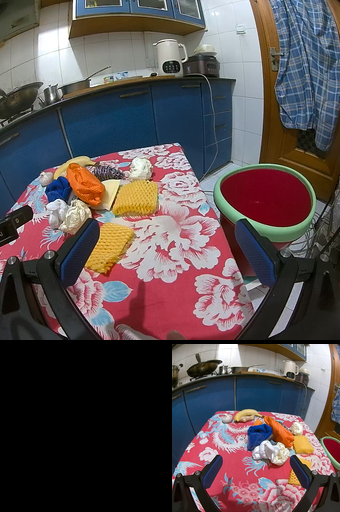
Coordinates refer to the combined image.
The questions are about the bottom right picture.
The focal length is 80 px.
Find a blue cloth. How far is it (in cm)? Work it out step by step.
Pixel: (257, 435)
Edges: (247, 442), (268, 425)
Size in the image = sqrt((268 - 247)**2 + (442 - 425)**2) = 27 px
Physical size ~ 7.9 cm
Distance from the camera = focal length * physical size / size in the image = 80 * 7.9 / 27 = 23.4 cm
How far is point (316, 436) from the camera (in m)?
1.14
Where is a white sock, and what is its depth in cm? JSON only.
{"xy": [265, 451], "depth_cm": 19.7}
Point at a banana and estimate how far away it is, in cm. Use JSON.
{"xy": [246, 413], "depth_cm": 41.0}
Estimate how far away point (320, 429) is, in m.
1.05
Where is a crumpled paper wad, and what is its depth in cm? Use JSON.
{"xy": [281, 454], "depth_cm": 18.4}
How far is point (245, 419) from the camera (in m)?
0.37
